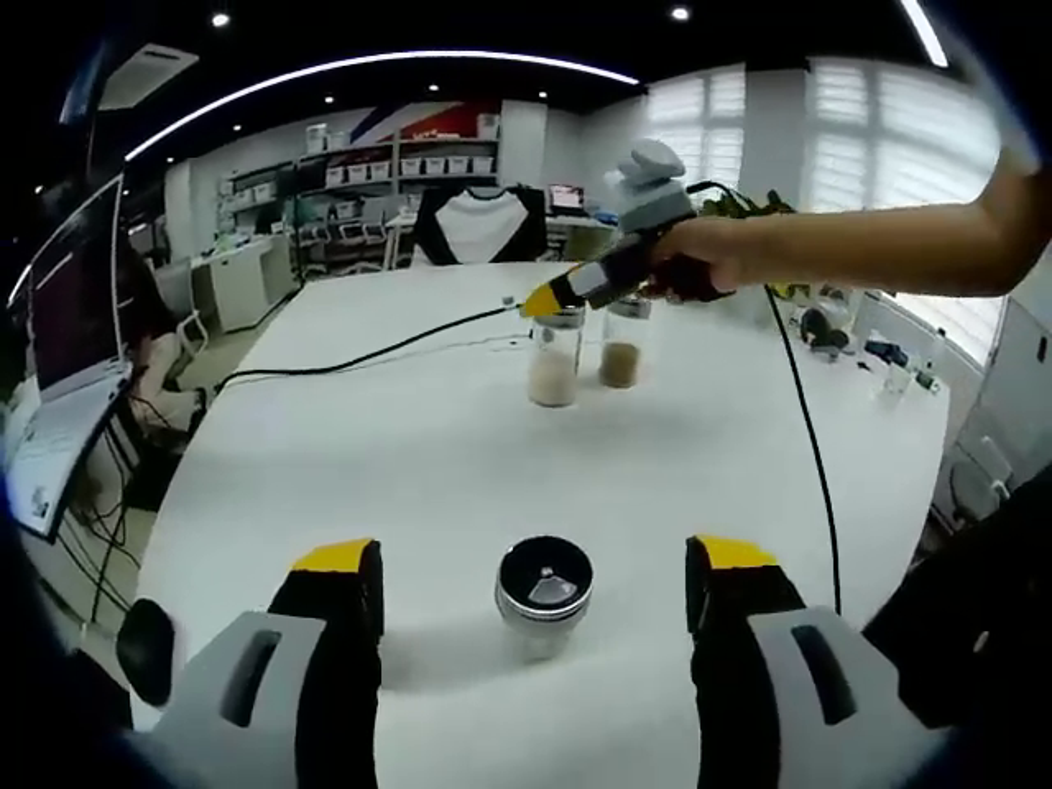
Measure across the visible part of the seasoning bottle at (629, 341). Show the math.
Real size ≈ 5.0 cm
Edges: (604, 338), (643, 343)
Size in pixels = √((643 − 604)² + (343 − 338)²) = 39 px
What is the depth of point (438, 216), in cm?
106.4
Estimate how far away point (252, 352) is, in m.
0.468
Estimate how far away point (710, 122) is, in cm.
219.8
